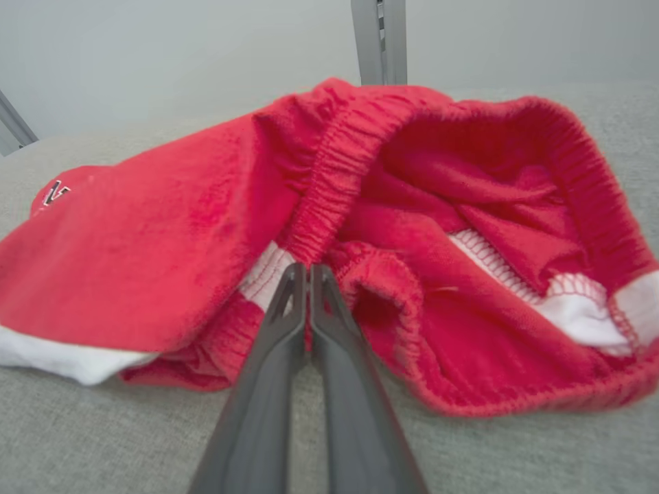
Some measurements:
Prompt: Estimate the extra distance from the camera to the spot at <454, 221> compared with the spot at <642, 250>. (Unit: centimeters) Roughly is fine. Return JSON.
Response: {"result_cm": 3}

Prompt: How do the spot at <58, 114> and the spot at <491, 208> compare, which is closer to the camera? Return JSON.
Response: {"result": "spot at <491, 208>"}

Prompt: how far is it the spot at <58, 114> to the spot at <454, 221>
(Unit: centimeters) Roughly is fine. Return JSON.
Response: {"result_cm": 104}

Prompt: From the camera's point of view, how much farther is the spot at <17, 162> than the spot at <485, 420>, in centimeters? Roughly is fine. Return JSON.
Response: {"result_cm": 27}

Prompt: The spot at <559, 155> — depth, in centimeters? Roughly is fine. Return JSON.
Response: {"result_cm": 12}

